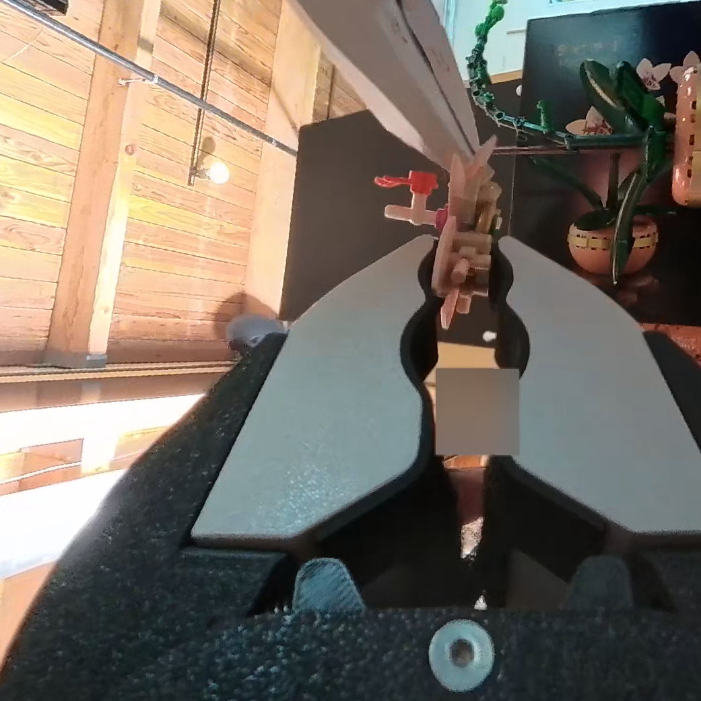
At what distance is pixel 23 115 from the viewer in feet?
8.74

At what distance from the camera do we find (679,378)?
7.6 centimetres

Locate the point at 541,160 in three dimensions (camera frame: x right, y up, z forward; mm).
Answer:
(147, 146, 378)

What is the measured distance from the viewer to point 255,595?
66 millimetres

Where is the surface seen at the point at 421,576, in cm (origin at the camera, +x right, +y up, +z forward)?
(1.8, -5.0, 13.1)

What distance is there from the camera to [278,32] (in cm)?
384.6

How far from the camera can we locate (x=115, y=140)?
9.080ft

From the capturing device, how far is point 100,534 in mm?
76

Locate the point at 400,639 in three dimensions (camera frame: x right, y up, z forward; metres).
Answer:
(0.006, -0.026, 0.055)

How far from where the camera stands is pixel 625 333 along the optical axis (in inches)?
3.38

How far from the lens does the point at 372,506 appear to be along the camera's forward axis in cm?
7.1

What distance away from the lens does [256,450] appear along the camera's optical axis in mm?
81
